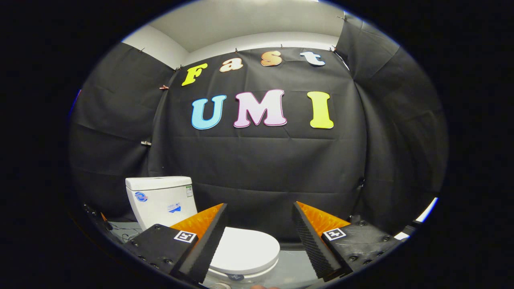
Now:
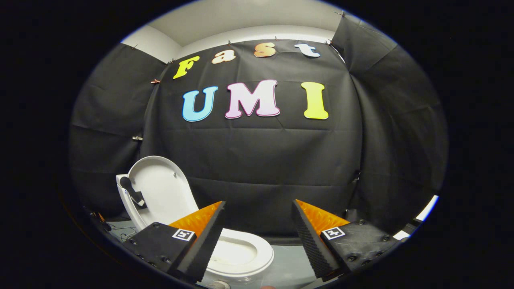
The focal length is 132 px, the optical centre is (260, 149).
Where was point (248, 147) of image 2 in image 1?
[256, 155]
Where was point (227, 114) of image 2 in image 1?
[235, 123]
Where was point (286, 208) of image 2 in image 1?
[289, 212]
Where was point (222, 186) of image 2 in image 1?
[229, 192]
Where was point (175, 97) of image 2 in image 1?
[184, 104]
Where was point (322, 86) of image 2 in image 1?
[327, 96]
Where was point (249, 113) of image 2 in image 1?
[257, 122]
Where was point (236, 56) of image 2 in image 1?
[244, 65]
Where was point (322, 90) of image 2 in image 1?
[327, 99]
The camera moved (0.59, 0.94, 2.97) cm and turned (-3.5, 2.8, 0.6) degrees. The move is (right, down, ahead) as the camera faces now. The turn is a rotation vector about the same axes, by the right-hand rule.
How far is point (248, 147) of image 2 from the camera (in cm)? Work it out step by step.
In image 1: (256, 155)
Lens distortion: small
Without the rotation = (256, 155) rotated by (3.5, -2.8, -0.6) degrees = (250, 147)
Parallax in x = 250 - 248 = 2 px, too small to triangulate
Estimated depth ~ 80.1 cm
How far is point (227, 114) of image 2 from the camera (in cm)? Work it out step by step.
In image 1: (235, 123)
Lens distortion: too large to triangulate
Estimated depth ~ 84.4 cm
